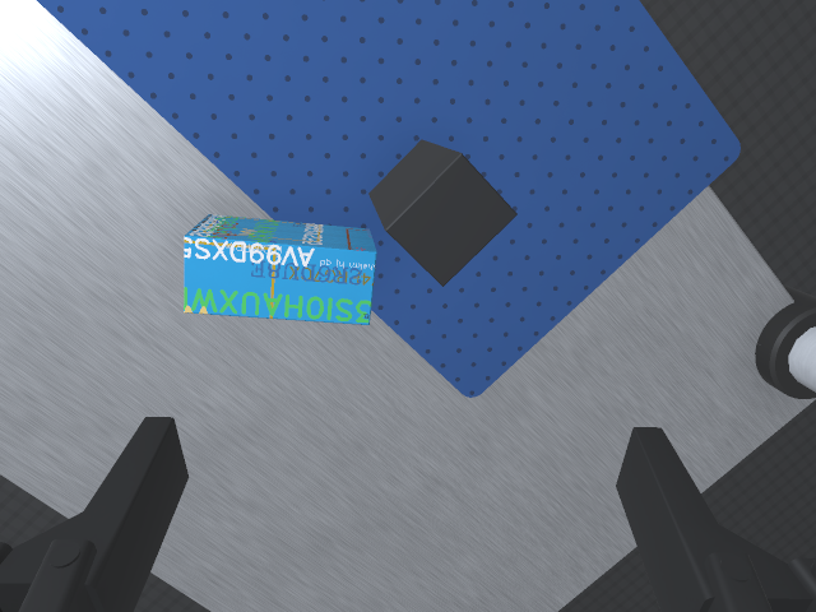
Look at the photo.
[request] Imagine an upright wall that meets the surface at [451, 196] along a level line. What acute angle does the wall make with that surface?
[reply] 90 deg
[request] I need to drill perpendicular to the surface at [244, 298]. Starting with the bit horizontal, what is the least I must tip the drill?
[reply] 90 deg
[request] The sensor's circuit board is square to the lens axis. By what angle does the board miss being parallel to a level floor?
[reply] 19 deg
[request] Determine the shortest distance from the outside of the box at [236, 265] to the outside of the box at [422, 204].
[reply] 19 mm
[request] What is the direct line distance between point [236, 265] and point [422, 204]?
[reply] 137 mm
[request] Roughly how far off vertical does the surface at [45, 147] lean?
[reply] 90 deg
